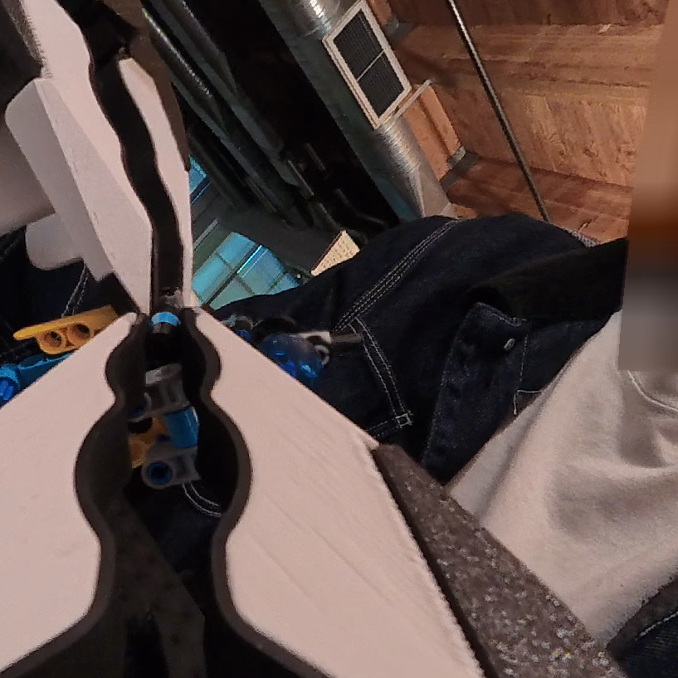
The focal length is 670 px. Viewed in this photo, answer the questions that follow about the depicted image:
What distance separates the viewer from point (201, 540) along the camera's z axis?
40.9 centimetres

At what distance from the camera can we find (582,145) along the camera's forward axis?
187.10 inches

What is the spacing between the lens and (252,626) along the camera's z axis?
2.69 inches

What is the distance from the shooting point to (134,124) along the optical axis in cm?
19.8

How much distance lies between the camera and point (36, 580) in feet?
0.219

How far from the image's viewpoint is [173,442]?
0.487 feet

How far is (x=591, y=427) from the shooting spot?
1.401 ft
